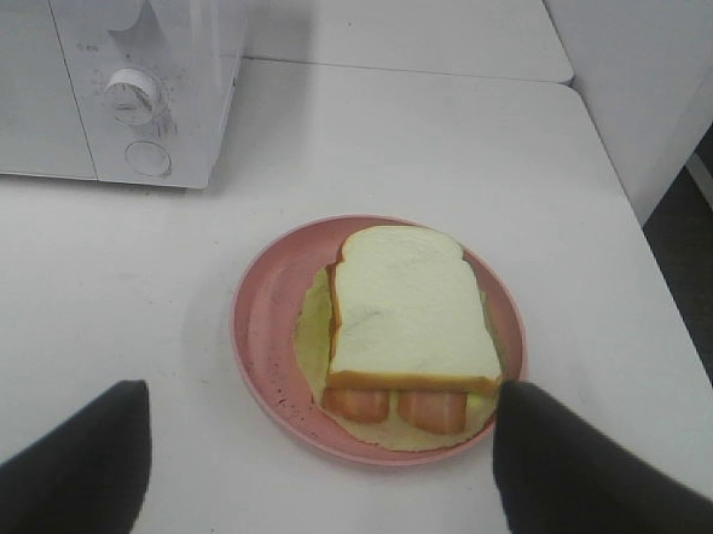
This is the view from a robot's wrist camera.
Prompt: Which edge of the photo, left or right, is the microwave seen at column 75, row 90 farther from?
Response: Right.

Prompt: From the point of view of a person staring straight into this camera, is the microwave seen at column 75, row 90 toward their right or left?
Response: Right.

